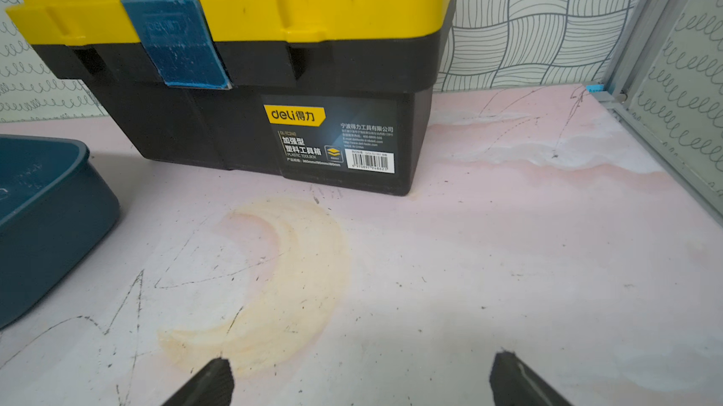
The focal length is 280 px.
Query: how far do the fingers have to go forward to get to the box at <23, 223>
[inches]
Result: 4.4 in
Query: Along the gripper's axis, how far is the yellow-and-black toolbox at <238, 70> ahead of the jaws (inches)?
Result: 6.1 in
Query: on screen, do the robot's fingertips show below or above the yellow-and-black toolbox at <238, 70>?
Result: below
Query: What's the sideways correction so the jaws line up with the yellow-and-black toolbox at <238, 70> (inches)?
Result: 3.4 in left
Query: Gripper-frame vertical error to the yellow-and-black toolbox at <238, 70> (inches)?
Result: 3.1 in up
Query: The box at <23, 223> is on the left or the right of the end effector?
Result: left
